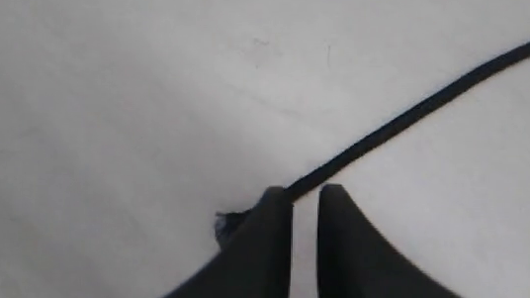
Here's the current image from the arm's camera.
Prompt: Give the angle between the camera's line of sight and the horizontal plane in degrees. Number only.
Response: 77

